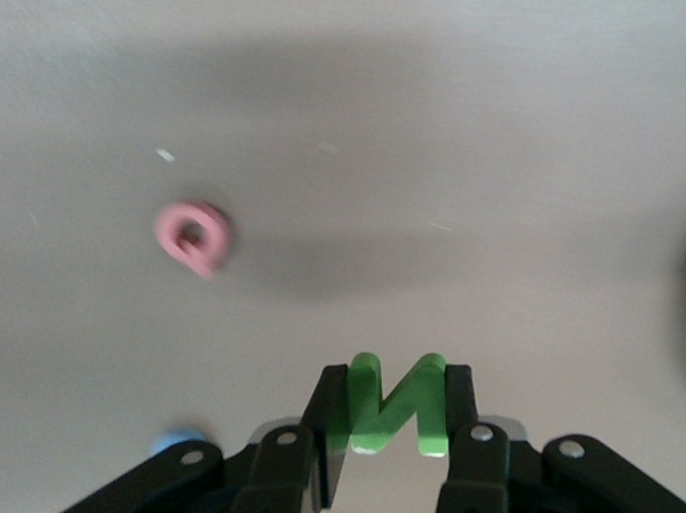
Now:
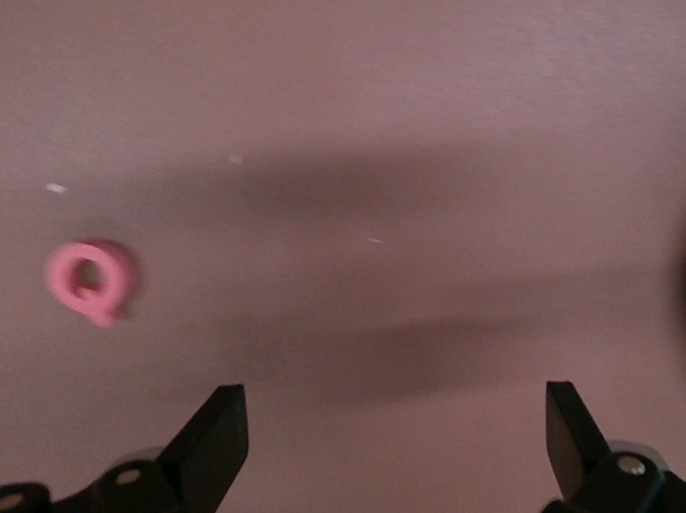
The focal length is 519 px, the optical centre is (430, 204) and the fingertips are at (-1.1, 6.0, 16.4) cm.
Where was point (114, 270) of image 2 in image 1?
[213, 229]
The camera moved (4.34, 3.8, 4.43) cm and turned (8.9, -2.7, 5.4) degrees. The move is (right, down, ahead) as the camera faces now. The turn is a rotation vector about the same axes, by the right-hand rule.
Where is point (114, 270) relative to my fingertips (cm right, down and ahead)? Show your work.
Same point in image 1: (213, 229)
Lens distortion: small
With the camera's turn undone = (213, 229) rotated by (-8.9, 2.7, -5.4) degrees = (244, 329)
Shift in x = 244 − 114 = 130 px
Pixels from centre = 244 − 430 = -186 px
Depth = (focal length × move right − pixels from centre × move ahead) / shift = (519 × 4.34 − (-186) × 4.43) / 130 = (2252.46 − (-823.98)) / 130 = 3076.44 / 130 = 23.7 cm
Right of the camera ≈ -14.7 cm
Down from the camera ≈ 3.0 cm
Offset = (right, down, depth) − fingertips = (-14.7, 3.0, 23.7) − (-1.1, 6.0, 16.4) = (-13.6, -3.0, 7.3) cm
Is that point where the fingertips would close? no
